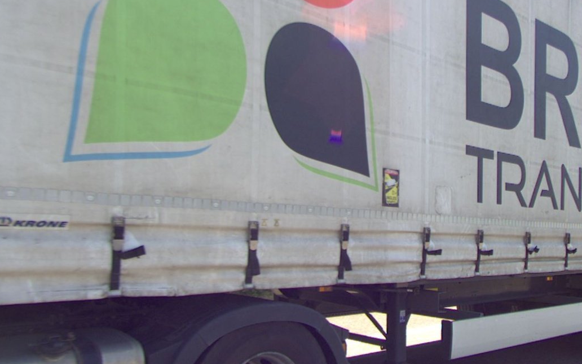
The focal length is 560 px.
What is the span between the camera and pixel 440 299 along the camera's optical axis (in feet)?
15.5

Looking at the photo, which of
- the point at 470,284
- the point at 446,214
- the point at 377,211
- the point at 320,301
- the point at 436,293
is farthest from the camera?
the point at 320,301

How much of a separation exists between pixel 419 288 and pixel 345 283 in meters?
1.16

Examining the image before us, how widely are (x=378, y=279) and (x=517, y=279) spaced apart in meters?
2.73

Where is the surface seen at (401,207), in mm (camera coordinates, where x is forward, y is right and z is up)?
(3677, 738, -168)

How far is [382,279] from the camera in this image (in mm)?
3758

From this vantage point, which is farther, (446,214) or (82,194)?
(446,214)

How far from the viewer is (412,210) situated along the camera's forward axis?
3.78 meters

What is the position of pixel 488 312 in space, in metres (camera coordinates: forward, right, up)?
(8.04, 2.95, -1.87)

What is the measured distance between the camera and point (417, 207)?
12.8ft

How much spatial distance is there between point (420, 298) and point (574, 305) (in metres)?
1.99

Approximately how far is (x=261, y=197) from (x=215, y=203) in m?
0.28

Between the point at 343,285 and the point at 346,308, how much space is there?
320cm

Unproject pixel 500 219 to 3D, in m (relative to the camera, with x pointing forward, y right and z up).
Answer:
(4.54, 1.74, -0.30)

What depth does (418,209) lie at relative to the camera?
3.89 m

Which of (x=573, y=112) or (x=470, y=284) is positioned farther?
(x=573, y=112)

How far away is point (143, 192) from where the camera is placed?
2.62 metres

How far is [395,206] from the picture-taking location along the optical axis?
3625 mm

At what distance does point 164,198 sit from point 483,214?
275 cm

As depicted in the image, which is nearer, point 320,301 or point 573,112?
point 573,112

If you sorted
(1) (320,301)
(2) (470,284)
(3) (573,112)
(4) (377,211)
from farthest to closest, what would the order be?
(1) (320,301), (3) (573,112), (2) (470,284), (4) (377,211)

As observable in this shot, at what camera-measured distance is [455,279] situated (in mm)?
4396

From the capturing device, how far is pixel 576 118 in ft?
18.0
